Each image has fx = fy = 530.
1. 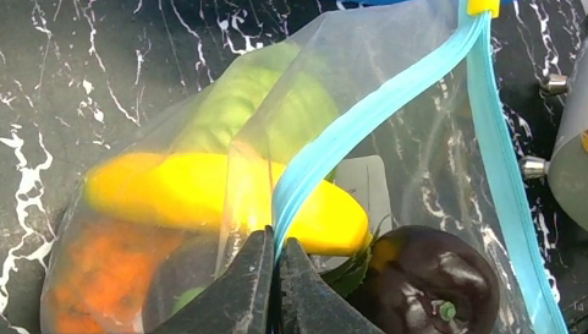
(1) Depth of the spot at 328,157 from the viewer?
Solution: 0.151 meters.
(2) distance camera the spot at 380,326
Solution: 0.217 meters.
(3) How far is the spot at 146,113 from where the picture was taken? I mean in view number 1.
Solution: 0.378 meters.
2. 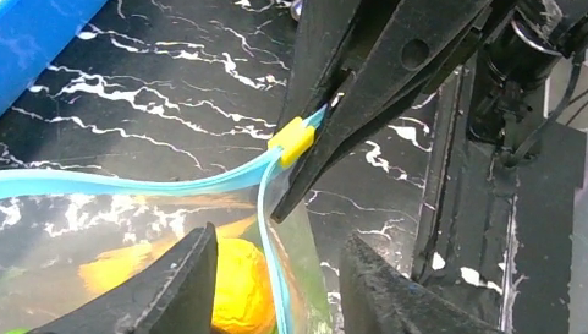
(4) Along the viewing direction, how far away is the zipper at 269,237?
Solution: 0.184 meters.
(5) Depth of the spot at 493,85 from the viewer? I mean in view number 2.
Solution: 0.515 meters.
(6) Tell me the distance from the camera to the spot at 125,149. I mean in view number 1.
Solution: 0.359 meters.
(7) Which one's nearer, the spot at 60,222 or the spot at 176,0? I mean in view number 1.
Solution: The spot at 60,222.
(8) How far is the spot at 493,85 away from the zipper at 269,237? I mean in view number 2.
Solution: 0.401 meters.
